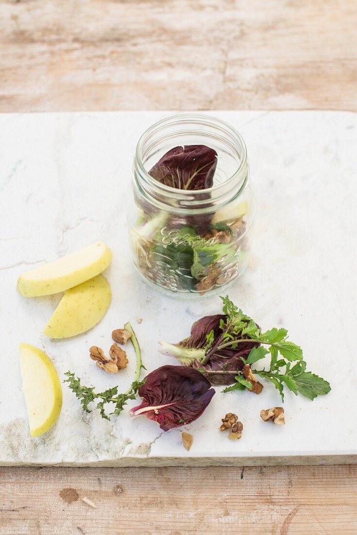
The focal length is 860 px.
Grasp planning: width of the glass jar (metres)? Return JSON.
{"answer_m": 0.097}
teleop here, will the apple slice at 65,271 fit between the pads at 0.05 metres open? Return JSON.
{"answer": true}
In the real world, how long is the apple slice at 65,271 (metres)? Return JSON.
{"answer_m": 0.080}
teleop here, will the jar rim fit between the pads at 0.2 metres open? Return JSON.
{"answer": true}
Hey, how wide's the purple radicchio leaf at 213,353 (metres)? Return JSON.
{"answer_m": 0.049}
